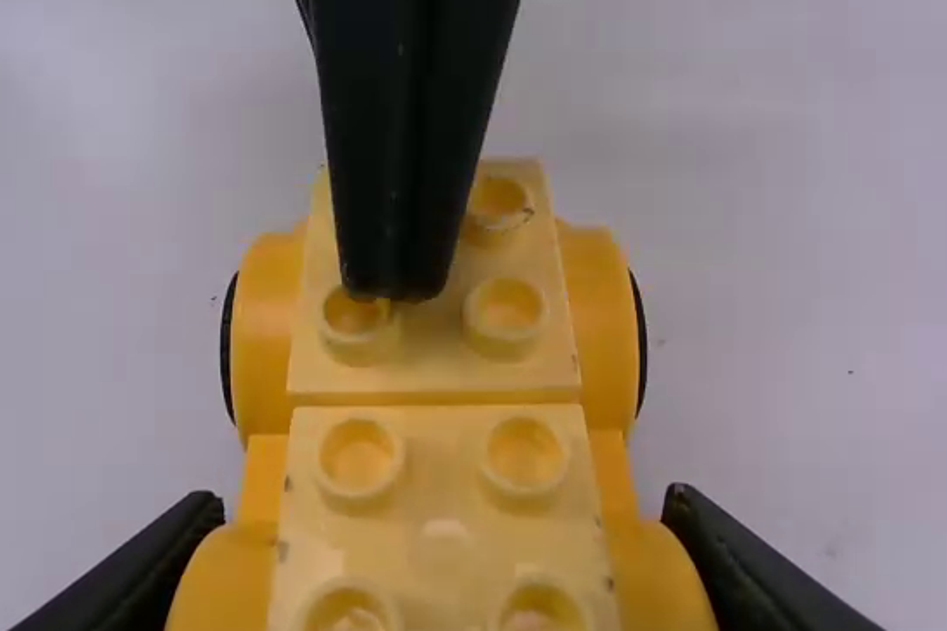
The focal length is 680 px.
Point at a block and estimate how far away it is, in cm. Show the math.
Location: (444, 546)
Endpoints: (278, 545), (607, 545)
Apparent size = 607 − 278 = 329 px
Physical size ≈ 3.2 cm
Depth = focal length × physical size / apparent size = 680 × 3.2 / 329 = 6.6 cm
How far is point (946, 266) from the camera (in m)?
0.138
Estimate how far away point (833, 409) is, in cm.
11.8
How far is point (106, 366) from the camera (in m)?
0.125
